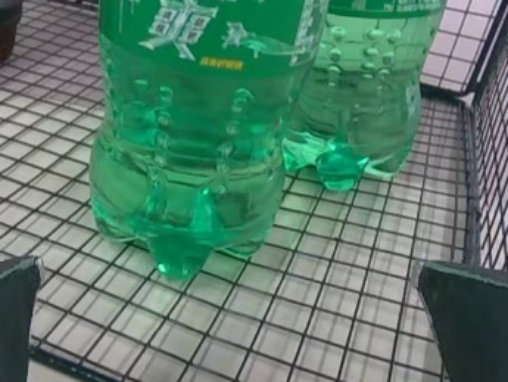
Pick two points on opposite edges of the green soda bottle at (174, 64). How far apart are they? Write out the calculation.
Physical span ≈ 5.7 cm
Endpoints: (101, 61), (305, 71)
Apparent span = sqrt((305 - 101)^2 + (71 - 61)^2) = 204 px
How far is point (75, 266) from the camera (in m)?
0.198
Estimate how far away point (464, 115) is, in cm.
31.0
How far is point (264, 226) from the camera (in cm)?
19.8
